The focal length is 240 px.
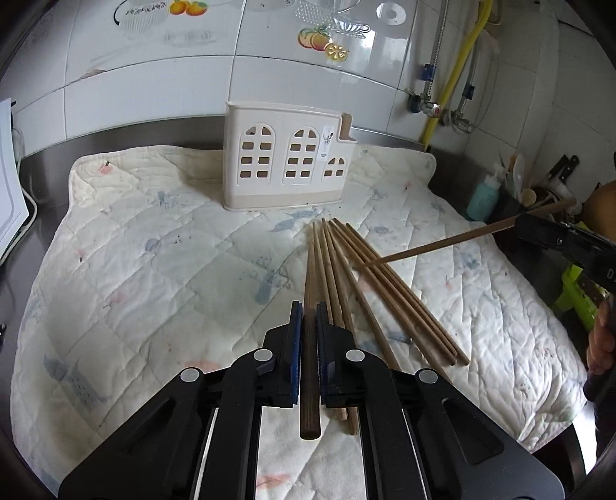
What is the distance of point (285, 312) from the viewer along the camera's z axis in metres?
0.20

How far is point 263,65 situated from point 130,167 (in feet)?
0.89

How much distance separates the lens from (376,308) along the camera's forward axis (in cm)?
21.9

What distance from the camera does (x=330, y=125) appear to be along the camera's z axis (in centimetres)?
28.2

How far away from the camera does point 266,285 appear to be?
219mm

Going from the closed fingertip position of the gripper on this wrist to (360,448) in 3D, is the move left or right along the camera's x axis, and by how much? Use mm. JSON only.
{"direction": "right", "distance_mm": 34}

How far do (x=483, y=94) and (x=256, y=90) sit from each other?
63.3cm

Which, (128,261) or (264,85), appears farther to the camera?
(264,85)

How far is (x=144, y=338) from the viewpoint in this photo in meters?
0.14

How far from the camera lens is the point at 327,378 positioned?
0.231ft

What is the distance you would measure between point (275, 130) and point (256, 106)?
0.04m

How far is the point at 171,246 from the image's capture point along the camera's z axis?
23.1cm

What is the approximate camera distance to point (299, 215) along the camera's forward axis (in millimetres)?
325

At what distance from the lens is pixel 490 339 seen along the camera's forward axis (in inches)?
7.99

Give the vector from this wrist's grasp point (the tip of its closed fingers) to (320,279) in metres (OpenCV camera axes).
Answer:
(0.010, -0.005, 0.099)

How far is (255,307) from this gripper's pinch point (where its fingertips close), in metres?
0.08

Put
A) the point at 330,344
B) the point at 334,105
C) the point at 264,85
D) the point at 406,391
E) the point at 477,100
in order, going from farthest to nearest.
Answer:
the point at 477,100 > the point at 334,105 > the point at 264,85 > the point at 330,344 > the point at 406,391

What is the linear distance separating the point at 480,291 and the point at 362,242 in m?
0.18

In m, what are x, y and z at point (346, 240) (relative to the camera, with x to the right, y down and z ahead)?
(0.044, -0.010, 0.290)

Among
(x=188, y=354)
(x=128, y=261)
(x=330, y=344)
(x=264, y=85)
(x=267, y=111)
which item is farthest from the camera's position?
(x=264, y=85)

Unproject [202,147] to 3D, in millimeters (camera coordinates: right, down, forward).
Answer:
(-174, -164, 331)

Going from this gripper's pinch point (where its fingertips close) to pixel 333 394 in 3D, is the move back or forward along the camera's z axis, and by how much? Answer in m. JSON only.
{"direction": "back", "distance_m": 0.065}

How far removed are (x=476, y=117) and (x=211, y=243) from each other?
74.6cm

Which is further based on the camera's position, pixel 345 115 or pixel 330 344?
pixel 345 115

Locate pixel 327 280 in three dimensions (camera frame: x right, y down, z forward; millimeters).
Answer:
(17, 31, 231)

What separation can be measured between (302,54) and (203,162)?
248 mm

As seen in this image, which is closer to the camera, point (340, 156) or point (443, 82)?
point (340, 156)
